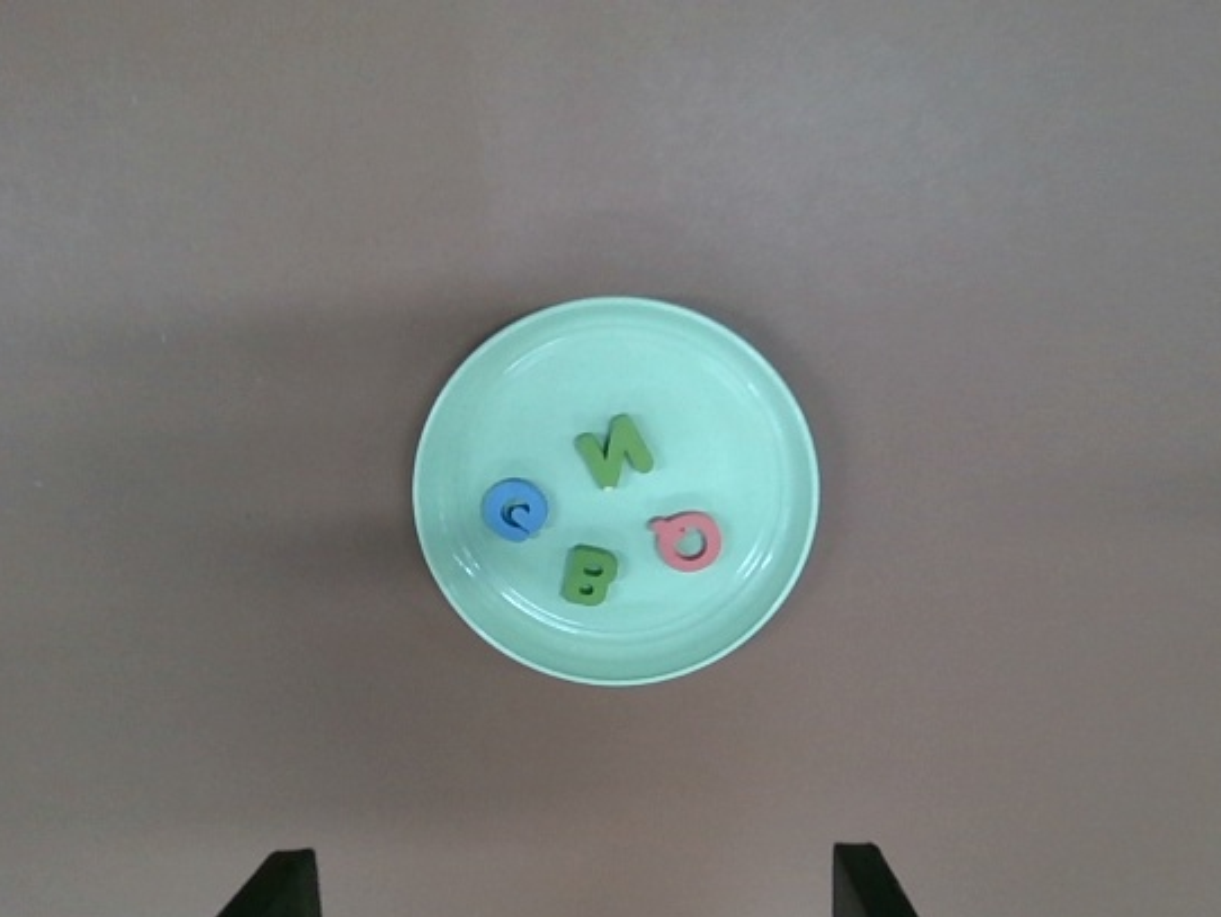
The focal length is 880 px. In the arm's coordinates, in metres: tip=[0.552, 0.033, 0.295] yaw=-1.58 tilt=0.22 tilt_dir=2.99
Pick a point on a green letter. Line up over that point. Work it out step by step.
Green letter: pixel (625, 444)
Spot straight below the gripper: (623, 472)
Error right in the image: about 0.002 m
Error up in the image: about 0.014 m
Image right, in the arm's axes = (cos(yaw), sin(yaw)) = (cos(-1.58), sin(-1.58)) = (-0.009, -1.000)
Image up, in the arm's axes = (-sin(yaw), cos(yaw)) = (1.000, -0.009)
Move = error right * image right + error up * image up = 0.002 * (-0.009, -1.000) + 0.014 * (1.000, -0.009) = (0.014, -0.002) m
Goal = tip + move = (0.552, 0.033) + (0.014, -0.002) = (0.566, 0.031) m
Length of the move = sqrt(0.014^2 + (-0.002)^2) = 0.014 m
Already lined up (within 0.02 m)? 0.014 < 0.02, so yes
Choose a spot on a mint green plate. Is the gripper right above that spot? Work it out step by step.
Mint green plate: pixel (715, 415)
Spot straight below the gripper: (623, 472)
Error right in the image: about 0.047 m
Error up in the image: about 0.027 m
Image right, in the arm's axes = (cos(yaw), sin(yaw)) = (cos(-1.58), sin(-1.58)) = (-0.009, -1.000)
Image up, in the arm's axes = (-sin(yaw), cos(yaw)) = (1.000, -0.009)
Move = error right * image right + error up * image up = 0.047 * (-0.009, -1.000) + 0.027 * (1.000, -0.009) = (0.027, -0.047) m
Goal = tip + move = (0.552, 0.033) + (0.027, -0.047) = (0.579, -0.014) m
Length of the move = sqrt(0.027^2 + (-0.047)^2) = 0.054 m
Lined up (within 0.02 m)? 0.054 >= 0.02, so no
